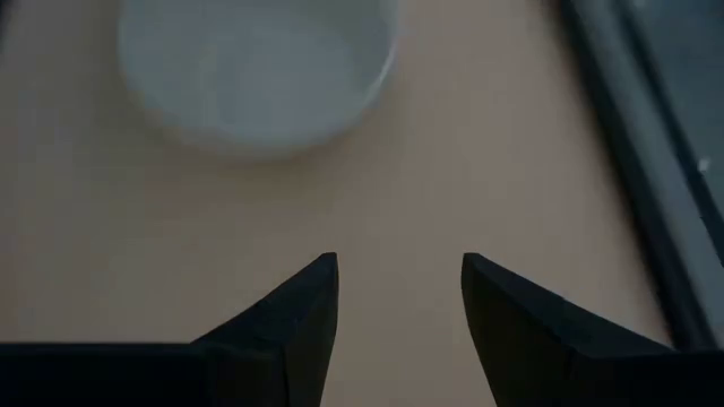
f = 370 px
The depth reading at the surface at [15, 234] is 238 mm.
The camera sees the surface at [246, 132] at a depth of 268 mm.
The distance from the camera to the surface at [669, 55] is 306 mm.
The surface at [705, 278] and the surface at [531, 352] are 281 mm apart.
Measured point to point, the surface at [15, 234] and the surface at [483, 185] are 321 mm apart.
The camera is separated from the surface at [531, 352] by 69 mm.
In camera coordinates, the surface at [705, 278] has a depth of 256 mm.
